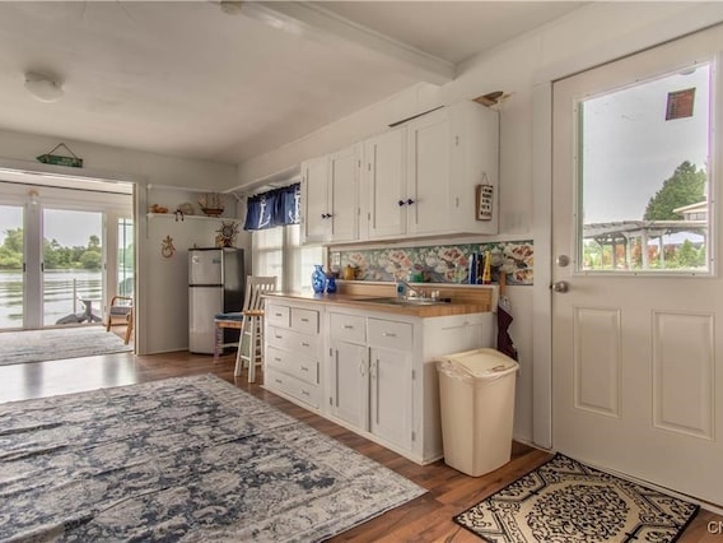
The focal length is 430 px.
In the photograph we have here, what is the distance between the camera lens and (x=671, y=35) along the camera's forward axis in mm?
2062

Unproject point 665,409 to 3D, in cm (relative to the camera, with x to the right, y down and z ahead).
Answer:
(145, 66, 211)

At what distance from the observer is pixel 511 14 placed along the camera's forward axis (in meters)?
2.46

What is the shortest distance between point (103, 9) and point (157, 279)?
3.68 metres

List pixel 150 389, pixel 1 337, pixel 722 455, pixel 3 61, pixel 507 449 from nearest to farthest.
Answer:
pixel 722 455, pixel 507 449, pixel 3 61, pixel 150 389, pixel 1 337

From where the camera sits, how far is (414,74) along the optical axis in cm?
295

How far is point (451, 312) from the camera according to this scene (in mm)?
2476

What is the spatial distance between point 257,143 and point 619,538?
4697 mm

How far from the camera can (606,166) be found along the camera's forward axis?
235 centimetres

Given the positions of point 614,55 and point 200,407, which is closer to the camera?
point 614,55

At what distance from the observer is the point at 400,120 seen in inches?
138

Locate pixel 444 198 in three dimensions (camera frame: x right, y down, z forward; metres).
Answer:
(0.52, -0.46, 2.72)

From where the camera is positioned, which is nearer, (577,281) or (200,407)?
(577,281)

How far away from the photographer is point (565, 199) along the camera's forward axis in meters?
2.48

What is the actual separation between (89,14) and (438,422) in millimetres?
3026

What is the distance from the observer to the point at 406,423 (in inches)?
96.3

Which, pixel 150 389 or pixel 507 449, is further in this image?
pixel 150 389

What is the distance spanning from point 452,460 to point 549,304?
1038mm

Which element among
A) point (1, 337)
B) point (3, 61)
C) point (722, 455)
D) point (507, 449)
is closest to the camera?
point (722, 455)

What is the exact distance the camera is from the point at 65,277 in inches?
299

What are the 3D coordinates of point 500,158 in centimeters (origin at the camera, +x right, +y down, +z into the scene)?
(89, -72, 279)

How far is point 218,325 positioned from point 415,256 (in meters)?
2.73

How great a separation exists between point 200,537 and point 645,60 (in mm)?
2950
